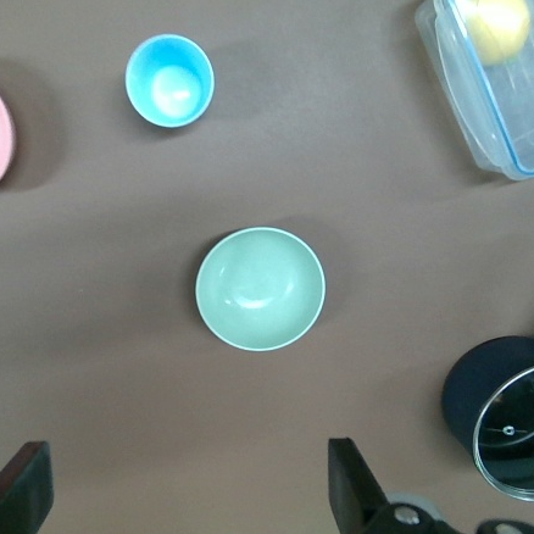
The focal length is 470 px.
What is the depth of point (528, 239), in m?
0.541
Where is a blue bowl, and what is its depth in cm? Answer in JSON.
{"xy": [168, 76], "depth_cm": 48.7}
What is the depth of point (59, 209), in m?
0.523
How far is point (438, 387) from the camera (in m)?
0.589
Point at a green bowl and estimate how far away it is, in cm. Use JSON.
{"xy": [261, 278], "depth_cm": 54.5}
